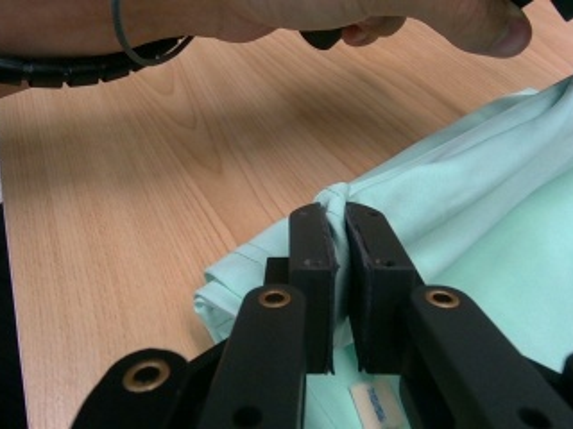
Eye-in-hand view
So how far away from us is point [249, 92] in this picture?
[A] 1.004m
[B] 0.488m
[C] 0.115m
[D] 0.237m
[D] 0.237m
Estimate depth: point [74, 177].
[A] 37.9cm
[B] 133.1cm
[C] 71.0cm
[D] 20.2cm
[D] 20.2cm
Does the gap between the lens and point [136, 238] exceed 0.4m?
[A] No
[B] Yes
[A] No
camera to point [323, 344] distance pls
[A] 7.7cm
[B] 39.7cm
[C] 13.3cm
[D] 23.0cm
[A] 7.7cm
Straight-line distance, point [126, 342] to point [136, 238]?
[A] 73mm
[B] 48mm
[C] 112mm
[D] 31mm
[B] 48mm
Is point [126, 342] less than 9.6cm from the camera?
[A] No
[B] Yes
[A] No
